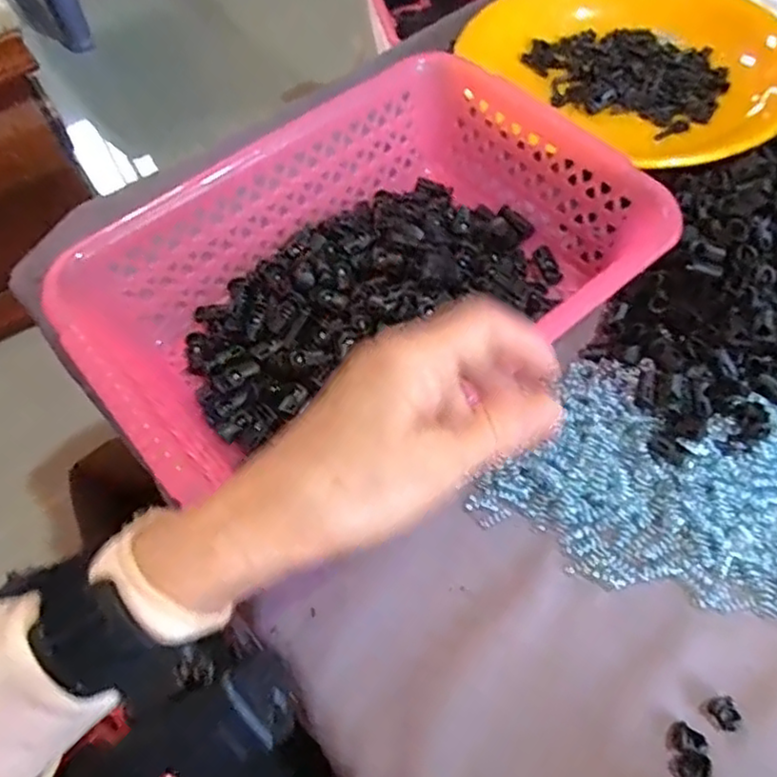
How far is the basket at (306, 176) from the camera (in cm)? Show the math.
Edge pixels: (97, 404), (600, 143)
Real size: about 33.0 cm
Size in the image = sqrt((600 - 97)^2 + (404 - 143)^2) = 567 px
Focal length: about 670 px
Depth = focal length * real size / size in the image = 670 * 33.0 / 567 = 39.0 cm
